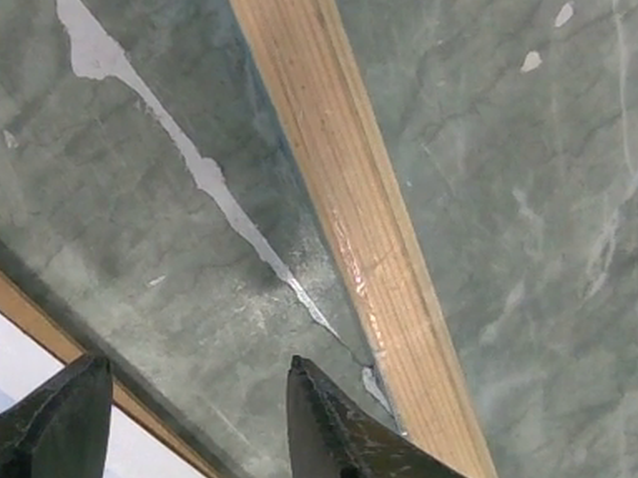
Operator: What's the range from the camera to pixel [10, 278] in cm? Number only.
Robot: 15.6
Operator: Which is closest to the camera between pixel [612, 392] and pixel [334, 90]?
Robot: pixel [334, 90]
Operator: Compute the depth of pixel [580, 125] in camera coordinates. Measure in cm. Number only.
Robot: 16.8
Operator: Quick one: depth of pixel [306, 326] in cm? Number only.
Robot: 17.5
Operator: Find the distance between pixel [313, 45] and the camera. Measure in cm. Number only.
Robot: 14.9
